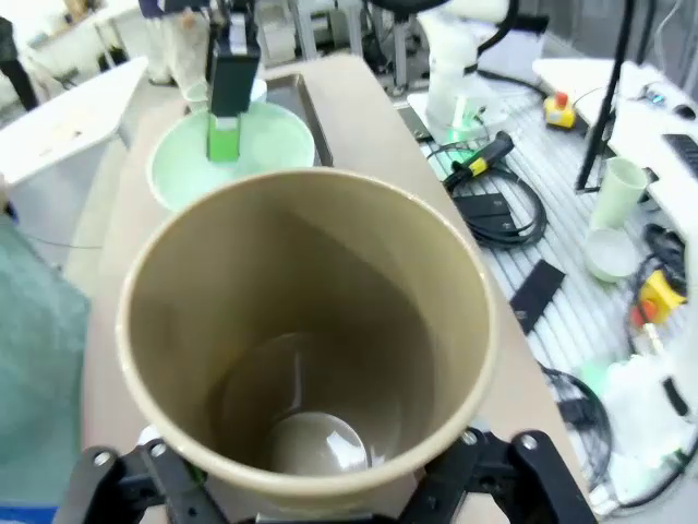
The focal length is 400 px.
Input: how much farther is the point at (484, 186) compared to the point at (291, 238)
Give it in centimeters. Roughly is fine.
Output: about 66cm
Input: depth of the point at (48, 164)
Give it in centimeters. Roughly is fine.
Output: about 91cm
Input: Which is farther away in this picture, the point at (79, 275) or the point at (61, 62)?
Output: the point at (61, 62)
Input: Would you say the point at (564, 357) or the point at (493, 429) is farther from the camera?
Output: the point at (564, 357)
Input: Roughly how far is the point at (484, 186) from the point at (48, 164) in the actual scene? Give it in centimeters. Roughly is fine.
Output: about 118cm
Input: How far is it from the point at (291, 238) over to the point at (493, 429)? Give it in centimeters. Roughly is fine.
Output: about 36cm
